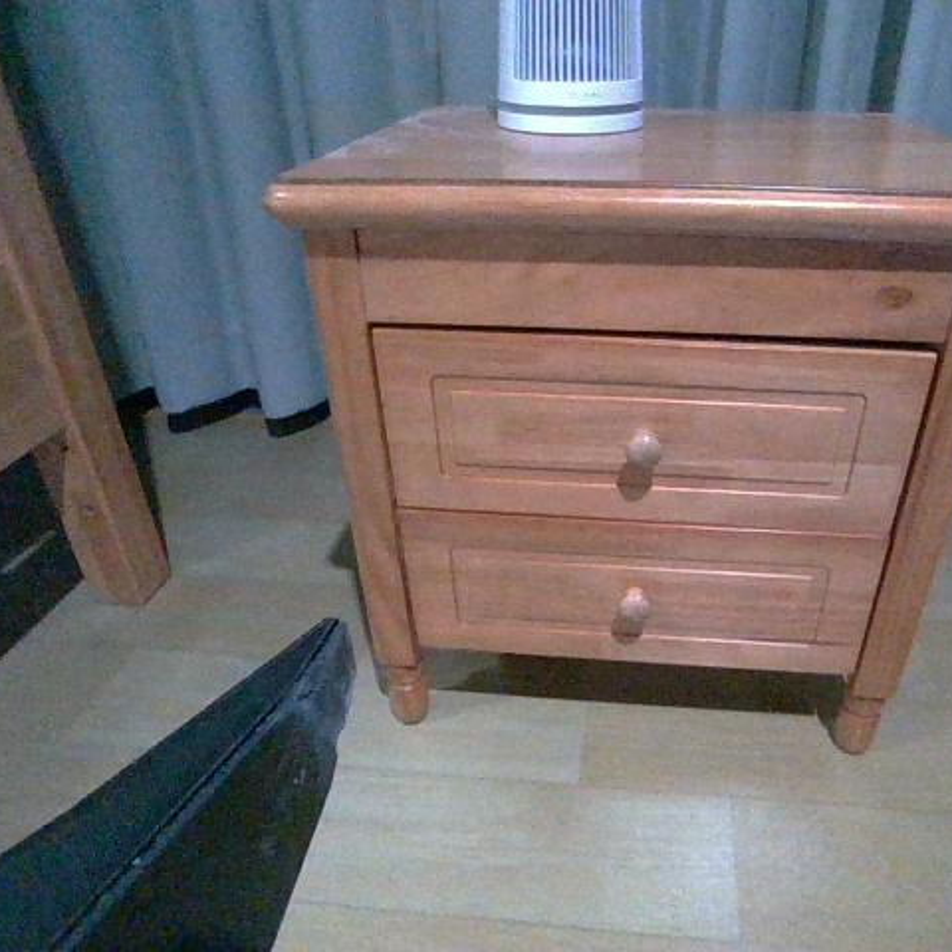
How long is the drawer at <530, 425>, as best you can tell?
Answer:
It's 34 cm long.
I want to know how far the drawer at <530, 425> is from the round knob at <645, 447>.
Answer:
I get 7 cm.
